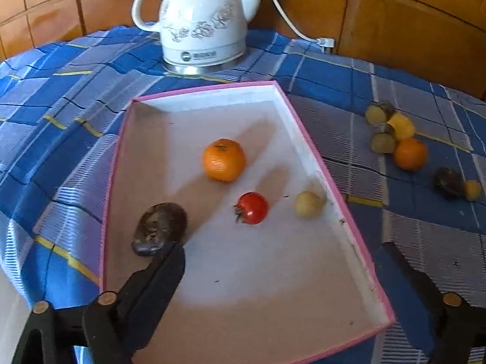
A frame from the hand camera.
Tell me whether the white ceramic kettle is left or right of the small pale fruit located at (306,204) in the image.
Left
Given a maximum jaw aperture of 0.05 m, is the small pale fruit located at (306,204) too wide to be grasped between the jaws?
No
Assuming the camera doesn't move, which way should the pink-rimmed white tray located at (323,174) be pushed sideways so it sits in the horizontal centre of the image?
Left
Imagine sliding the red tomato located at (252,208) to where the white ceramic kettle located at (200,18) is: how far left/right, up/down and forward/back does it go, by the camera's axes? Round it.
Left 0.10 m; up 0.25 m; forward 0.13 m
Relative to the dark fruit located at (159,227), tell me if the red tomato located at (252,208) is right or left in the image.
Right
